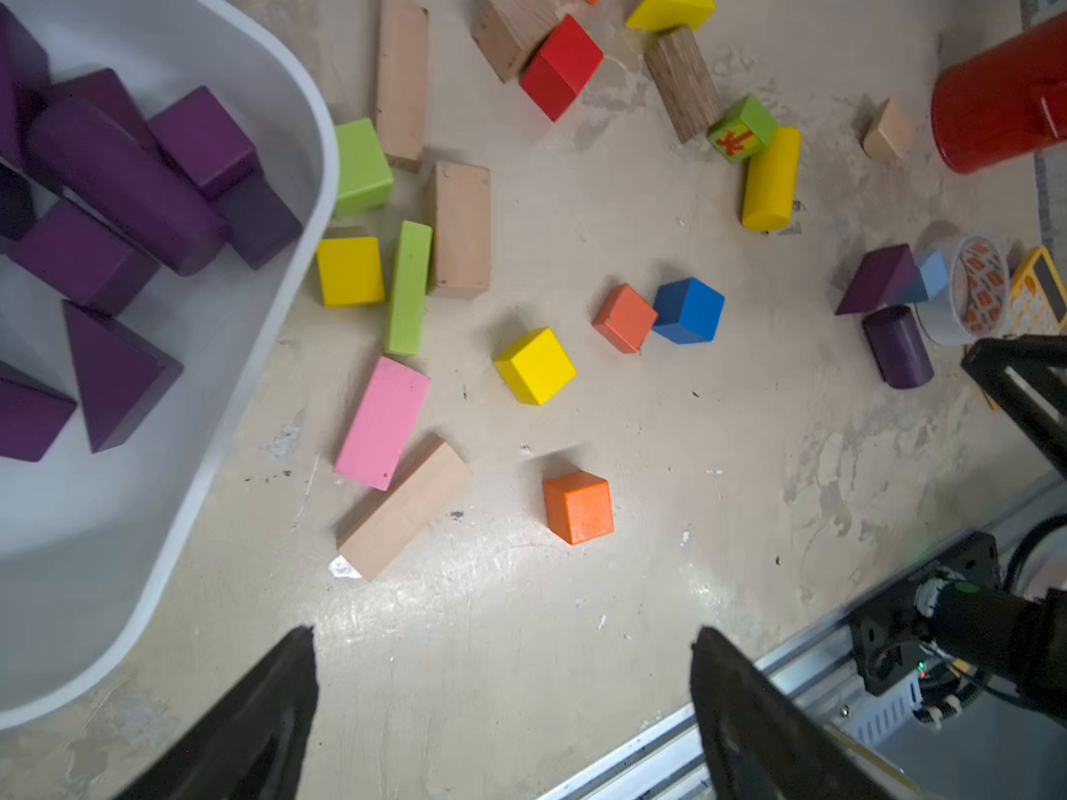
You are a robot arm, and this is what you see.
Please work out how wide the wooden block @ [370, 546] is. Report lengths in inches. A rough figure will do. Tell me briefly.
The wooden block @ [370, 546]: about 1 inch.
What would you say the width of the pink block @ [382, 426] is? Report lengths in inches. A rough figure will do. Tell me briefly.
Approximately 1 inch.
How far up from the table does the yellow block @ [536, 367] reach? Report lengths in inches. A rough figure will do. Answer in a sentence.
I'd say 1 inch.
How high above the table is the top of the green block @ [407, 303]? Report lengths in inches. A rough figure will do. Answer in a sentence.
It reaches 1 inch.
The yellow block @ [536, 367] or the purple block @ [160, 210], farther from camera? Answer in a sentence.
The yellow block is the farther one.
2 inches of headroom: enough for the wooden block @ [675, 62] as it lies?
Yep.
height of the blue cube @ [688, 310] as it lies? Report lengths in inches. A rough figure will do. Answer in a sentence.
I'd say 1 inch.
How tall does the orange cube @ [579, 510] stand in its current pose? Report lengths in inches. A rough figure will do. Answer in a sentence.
It's 1 inch tall.
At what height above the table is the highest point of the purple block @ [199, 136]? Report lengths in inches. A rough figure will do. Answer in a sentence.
It reaches 1 inch.
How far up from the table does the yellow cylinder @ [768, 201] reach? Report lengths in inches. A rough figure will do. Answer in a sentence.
Its top is 1 inch up.
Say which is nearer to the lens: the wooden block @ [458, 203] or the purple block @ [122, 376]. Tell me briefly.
The purple block, I think.
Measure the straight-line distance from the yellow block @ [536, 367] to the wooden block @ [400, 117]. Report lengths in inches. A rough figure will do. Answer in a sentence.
The distance is about 5 inches.
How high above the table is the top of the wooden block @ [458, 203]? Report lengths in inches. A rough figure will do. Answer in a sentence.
Its top is 1 inch up.
